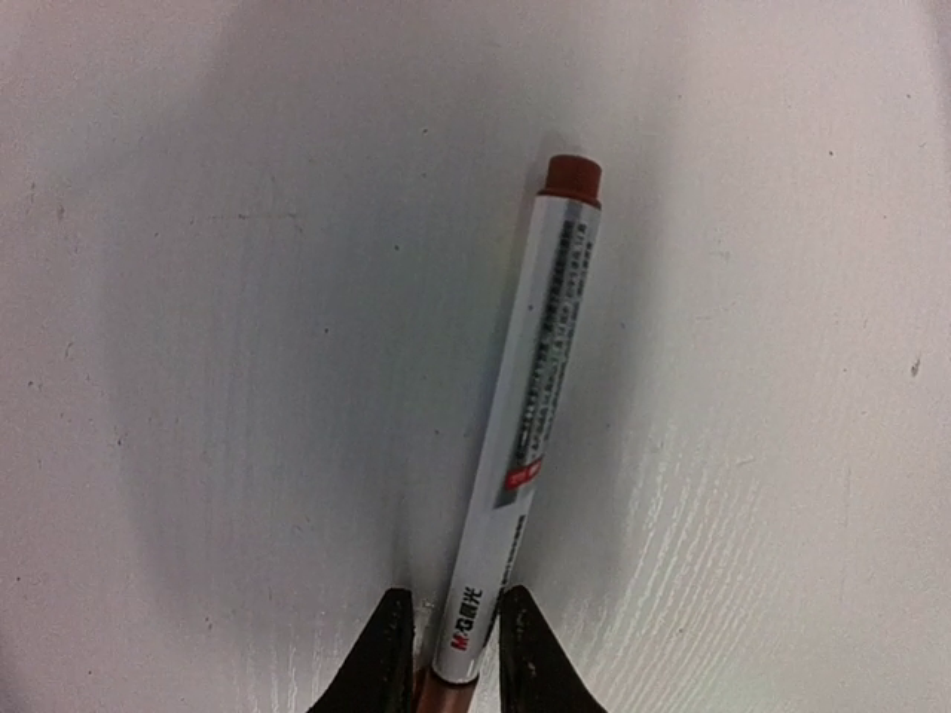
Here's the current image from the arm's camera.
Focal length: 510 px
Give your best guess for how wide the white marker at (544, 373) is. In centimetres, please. 1.0 cm
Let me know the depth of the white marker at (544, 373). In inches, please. 3.1 in
